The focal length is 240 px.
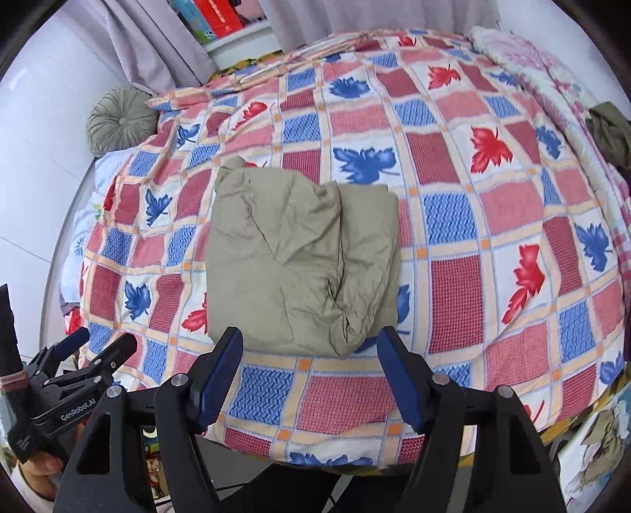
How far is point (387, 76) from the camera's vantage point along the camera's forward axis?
1.689 feet

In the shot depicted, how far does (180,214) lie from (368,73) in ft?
2.192

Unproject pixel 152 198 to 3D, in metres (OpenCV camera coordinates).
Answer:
(-0.476, -0.218, 0.602)

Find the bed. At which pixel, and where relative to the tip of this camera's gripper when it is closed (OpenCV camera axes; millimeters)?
(473, 197), offset (311, -173, 238)

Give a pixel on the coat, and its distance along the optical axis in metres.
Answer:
[300,257], 0.322 metres

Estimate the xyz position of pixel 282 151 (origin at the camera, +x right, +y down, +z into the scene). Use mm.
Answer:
(-64, -290, 542)

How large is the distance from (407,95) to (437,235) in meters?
0.417

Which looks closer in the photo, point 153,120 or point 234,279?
point 234,279

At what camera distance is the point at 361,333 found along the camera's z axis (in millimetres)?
259

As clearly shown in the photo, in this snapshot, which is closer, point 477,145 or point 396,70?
point 477,145

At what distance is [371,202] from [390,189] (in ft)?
0.455

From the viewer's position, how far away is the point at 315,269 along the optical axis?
0.310 meters

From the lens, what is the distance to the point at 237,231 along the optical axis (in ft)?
1.152

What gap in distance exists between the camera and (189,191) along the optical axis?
1.879ft

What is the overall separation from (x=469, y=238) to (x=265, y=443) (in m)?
0.480

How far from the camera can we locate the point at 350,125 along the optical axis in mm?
507

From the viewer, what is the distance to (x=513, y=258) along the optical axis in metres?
0.301

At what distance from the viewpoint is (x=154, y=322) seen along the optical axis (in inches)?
19.02
